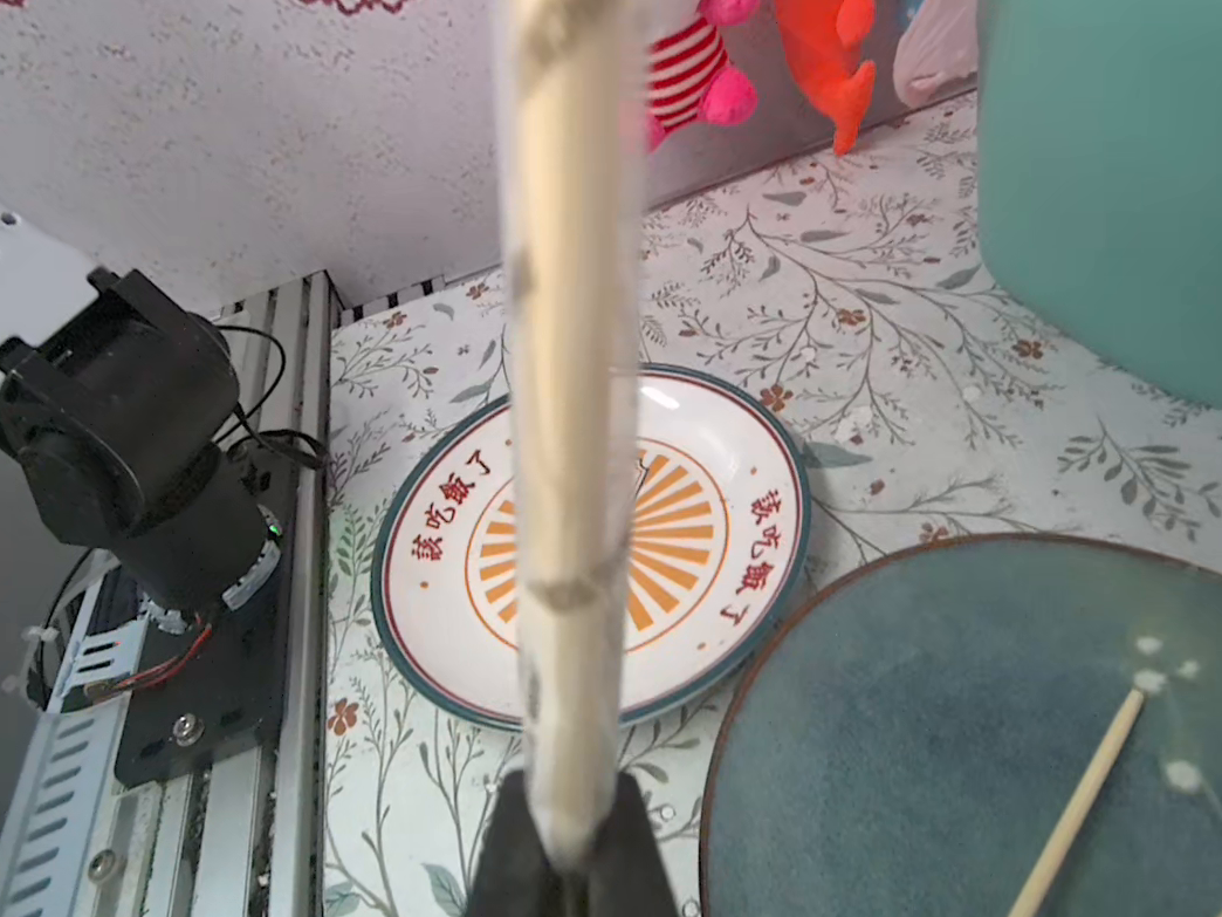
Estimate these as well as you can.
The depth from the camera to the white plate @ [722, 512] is 36 centimeters.
